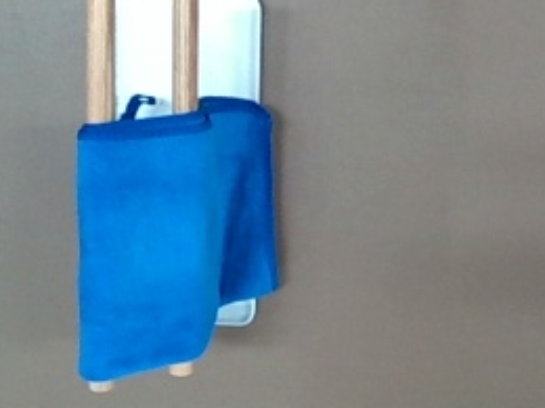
The camera is separated from the point at (63, 218) by 62.5 centimeters.
The point at (47, 44) appears at a camera distance of 60.4 centimeters.
The point at (47, 44) lies at a distance from the point at (89, 275) of about 20.2 centimeters.
The direct distance between the point at (63, 218) and the point at (481, 63) works out to 32.4 centimeters.
The distance from the camera to the point at (89, 275) is 48.6 centimeters.
The point at (481, 63) is at a depth of 56.4 centimeters.
Measured in 3D, the distance from the point at (3, 392) to the point at (122, 68) is 26.3 centimeters.
The estimated depth of the point at (122, 68) from the camera is 59.3 centimeters.
